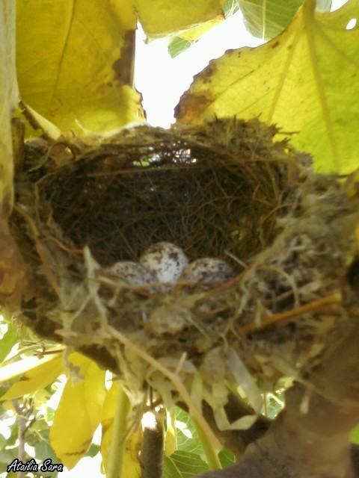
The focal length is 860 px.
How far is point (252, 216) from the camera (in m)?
0.537
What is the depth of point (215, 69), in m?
0.536
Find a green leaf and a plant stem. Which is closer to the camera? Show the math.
Green leaf: pixel (188, 434), depth ≈ 72.0 cm
Plant stem: pixel (207, 447), depth ≈ 47.4 cm
Comparison: 47.4 < 72.0
Closer to the camera: plant stem
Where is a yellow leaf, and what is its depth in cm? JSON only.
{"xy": [78, 412], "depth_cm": 55.0}
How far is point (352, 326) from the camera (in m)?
0.347
